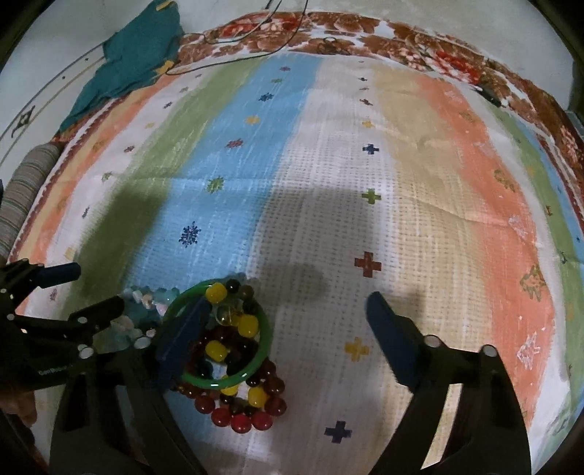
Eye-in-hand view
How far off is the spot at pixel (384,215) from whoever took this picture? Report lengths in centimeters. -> 16.5 centimeters
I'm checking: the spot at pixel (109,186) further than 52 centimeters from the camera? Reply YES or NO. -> NO
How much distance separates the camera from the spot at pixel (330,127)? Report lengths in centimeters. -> 22.5 centimeters
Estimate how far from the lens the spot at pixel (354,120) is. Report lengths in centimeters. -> 23.1 centimeters
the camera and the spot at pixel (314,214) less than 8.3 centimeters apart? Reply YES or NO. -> NO
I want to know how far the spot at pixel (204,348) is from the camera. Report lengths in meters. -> 0.124 meters
